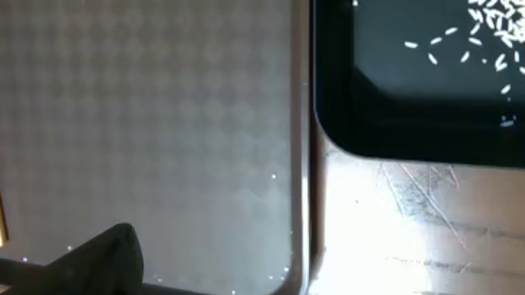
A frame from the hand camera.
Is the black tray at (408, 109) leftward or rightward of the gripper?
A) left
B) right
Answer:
B) right
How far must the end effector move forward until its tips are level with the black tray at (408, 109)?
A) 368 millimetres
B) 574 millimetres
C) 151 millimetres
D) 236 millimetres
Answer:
C) 151 millimetres
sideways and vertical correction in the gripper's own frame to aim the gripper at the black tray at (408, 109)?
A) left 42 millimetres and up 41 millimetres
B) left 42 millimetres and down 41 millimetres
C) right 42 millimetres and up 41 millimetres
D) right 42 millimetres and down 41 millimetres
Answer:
D) right 42 millimetres and down 41 millimetres
